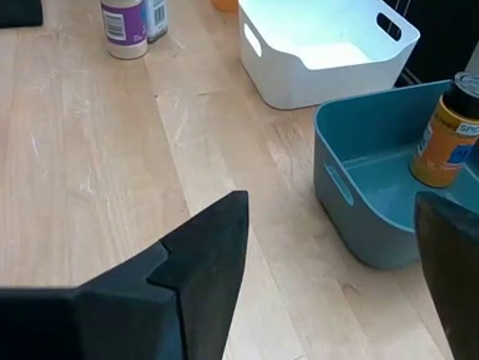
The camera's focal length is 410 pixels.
### if the hand moves 40 cm straight ahead, does it still fall short of the dark-lidded jar at x=450, y=131
Nope

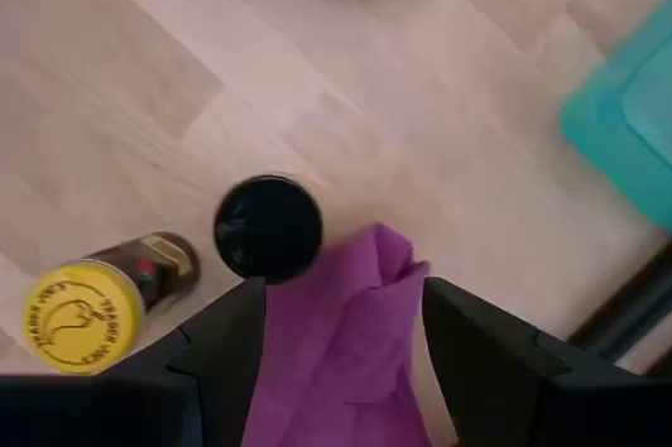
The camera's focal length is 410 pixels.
### if the hand moves 20 cm straight ahead, does it still fall short of the magenta cloth at x=354, y=333
Nope

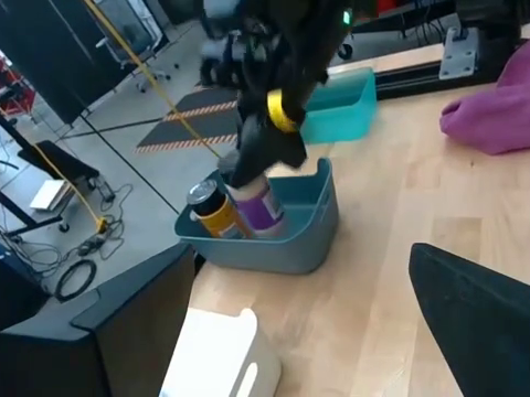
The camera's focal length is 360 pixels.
### if the hand moves 53 cm straight ahead, does it still fall short of the purple-labelled spice jar at x=258, y=206
Nope

